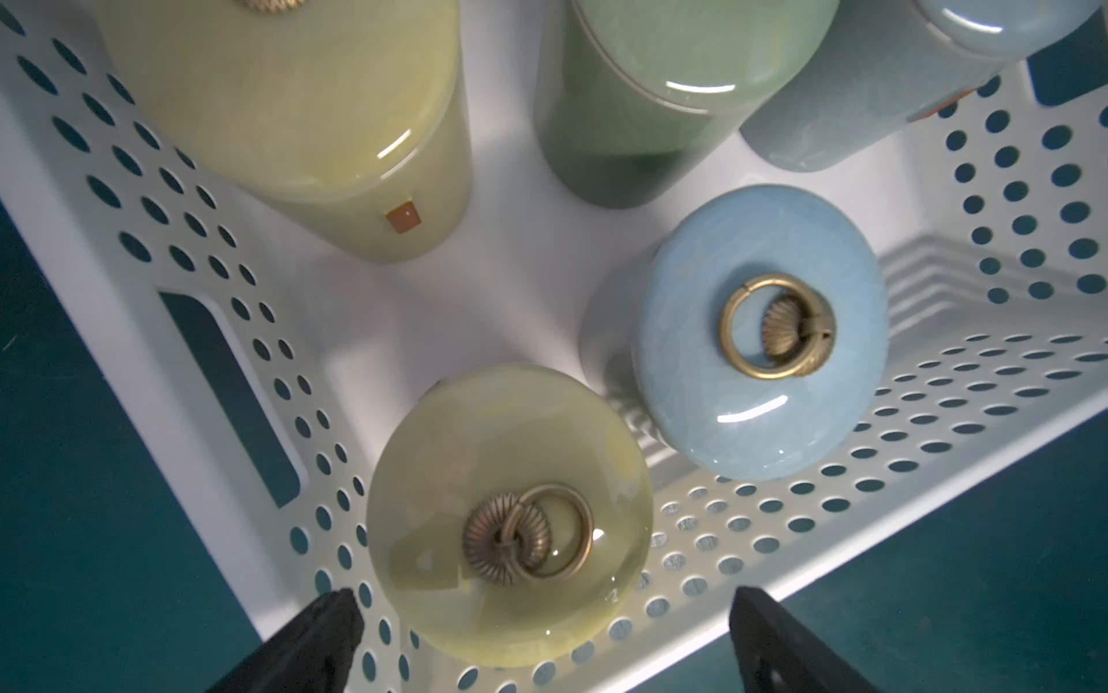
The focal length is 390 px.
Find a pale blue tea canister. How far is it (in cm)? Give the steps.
Position in the image: (736, 330)
Edges: (670, 236), (832, 448)
Apparent span = sqrt((832 - 670)^2 + (448 - 236)^2) = 267 px
Physical span: about 7.3 cm
Depth = focal length * physical span / apparent span = 390 * 7.3 / 267 = 10.7 cm
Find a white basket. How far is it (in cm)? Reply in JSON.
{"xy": [378, 330], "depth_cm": 17.6}
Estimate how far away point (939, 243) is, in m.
0.205
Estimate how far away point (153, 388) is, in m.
0.096
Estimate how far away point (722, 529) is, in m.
0.157
